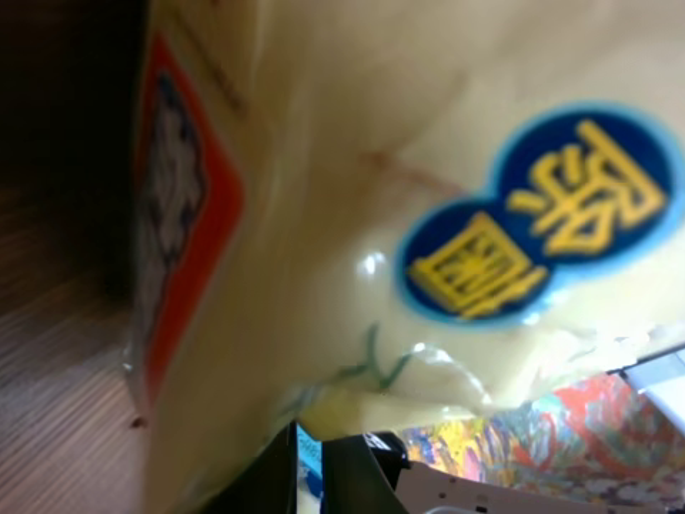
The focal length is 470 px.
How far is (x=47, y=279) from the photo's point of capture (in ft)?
0.331

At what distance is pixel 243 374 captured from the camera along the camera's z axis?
0.070 metres

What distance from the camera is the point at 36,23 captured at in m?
0.071

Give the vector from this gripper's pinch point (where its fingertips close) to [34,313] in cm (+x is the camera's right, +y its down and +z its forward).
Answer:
(-6.4, -2.1, 0.7)

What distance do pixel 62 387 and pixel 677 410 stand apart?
0.886ft

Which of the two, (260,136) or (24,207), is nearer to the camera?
(260,136)

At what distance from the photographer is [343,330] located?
66 millimetres

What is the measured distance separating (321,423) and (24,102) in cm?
7.4

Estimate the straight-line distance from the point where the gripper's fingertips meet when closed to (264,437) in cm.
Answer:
2.4

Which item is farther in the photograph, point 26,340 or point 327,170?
point 26,340

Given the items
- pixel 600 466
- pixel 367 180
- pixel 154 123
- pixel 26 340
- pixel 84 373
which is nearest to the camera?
pixel 367 180

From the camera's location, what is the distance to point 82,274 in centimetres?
11.3

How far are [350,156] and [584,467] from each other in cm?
308.4

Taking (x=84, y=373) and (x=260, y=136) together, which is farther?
(x=84, y=373)

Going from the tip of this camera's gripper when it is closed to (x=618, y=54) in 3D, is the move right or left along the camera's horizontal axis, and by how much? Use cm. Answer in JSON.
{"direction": "right", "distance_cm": 3.9}

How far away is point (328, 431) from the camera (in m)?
0.075

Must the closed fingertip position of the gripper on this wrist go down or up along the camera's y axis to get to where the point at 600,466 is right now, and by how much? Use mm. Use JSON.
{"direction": "down", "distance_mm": 1095}

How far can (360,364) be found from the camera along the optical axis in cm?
6.7

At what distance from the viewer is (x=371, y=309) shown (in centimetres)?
6.7

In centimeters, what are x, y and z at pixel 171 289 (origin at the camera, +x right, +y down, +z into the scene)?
(-3.1, 0.6, 8.2)

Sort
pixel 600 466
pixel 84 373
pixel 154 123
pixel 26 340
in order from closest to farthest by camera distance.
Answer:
pixel 154 123 → pixel 26 340 → pixel 84 373 → pixel 600 466

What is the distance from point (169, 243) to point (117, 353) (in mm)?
88

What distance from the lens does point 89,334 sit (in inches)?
5.06

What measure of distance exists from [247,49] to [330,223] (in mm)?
26

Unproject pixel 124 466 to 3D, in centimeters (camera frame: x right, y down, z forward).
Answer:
(-10.1, 9.7, 20.7)

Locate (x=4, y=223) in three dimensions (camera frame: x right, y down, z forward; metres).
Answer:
(-0.064, -0.006, 0.083)

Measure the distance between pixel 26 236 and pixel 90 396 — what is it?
0.078 metres
